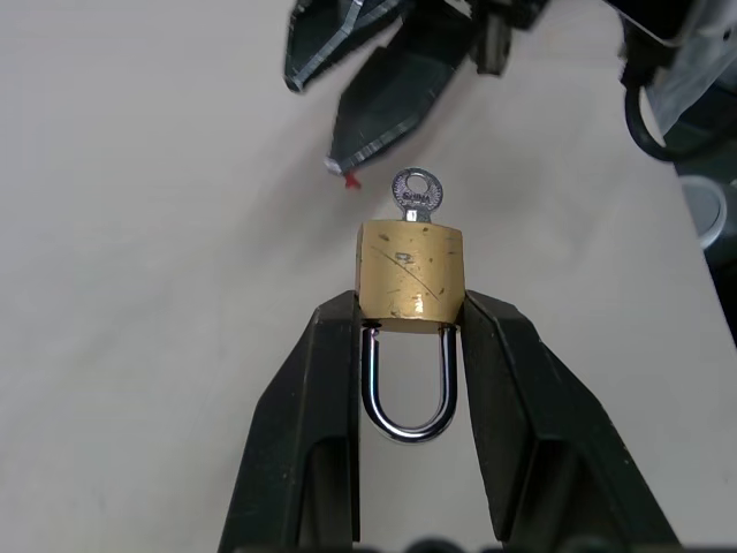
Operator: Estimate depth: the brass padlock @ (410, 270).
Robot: Depth: 9.4 centimetres.
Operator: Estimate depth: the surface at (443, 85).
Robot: Depth: 13.5 centimetres.
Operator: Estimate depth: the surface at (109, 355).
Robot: Depth: 16.1 centimetres.
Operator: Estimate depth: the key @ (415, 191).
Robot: Depth: 10.6 centimetres.
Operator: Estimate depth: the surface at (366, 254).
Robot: Depth: 9.9 centimetres.
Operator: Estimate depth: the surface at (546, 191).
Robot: Depth: 21.7 centimetres.
